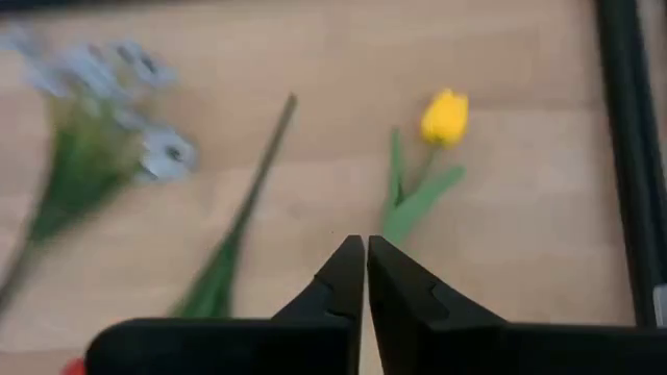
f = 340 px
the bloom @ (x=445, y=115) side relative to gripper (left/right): right
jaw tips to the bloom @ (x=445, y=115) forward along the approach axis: 17 centimetres
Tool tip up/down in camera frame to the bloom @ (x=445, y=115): up
